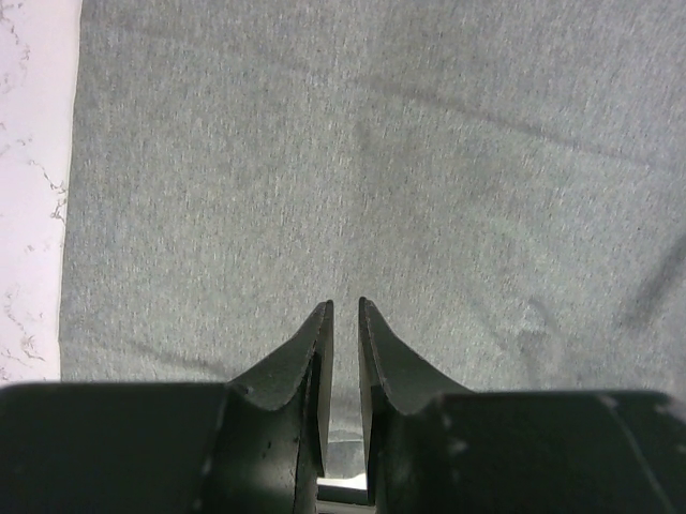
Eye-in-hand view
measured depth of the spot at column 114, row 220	27.2 cm
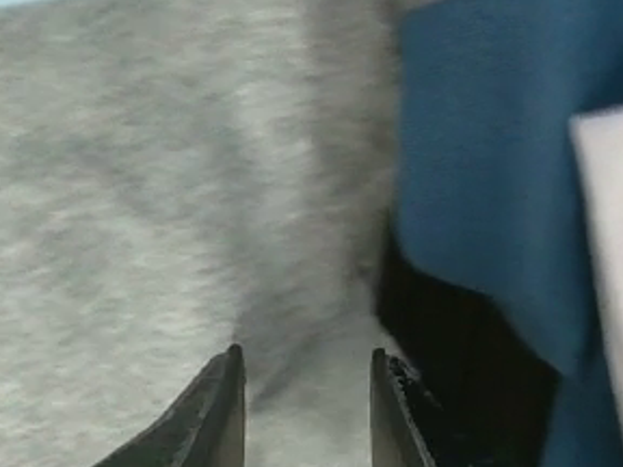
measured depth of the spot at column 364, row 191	15.4 cm
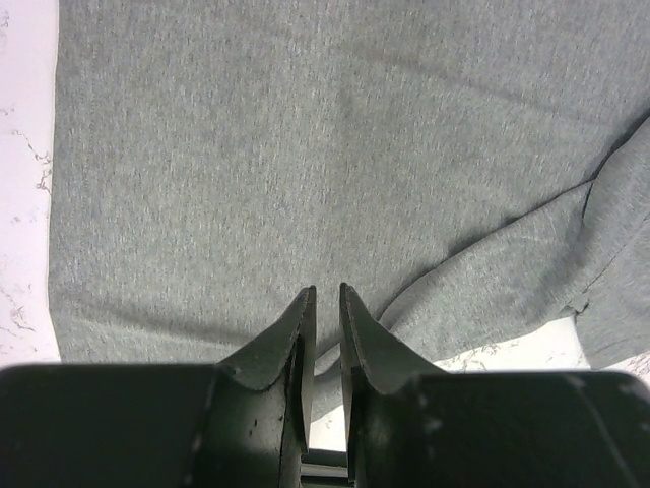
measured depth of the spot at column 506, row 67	25.1 cm
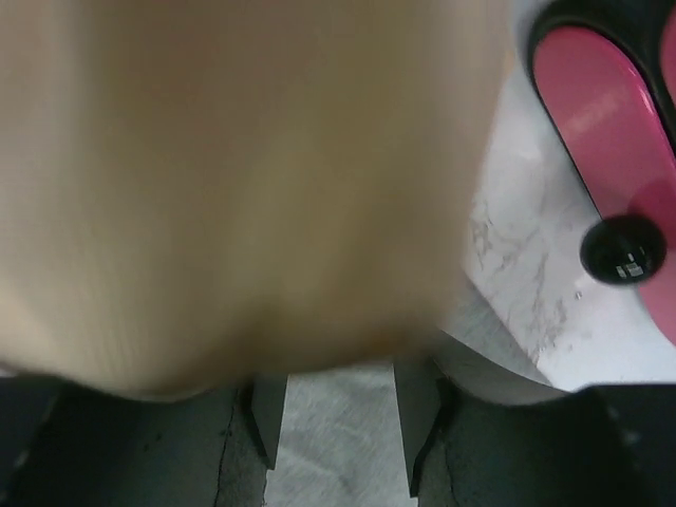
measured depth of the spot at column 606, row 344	22.7 cm
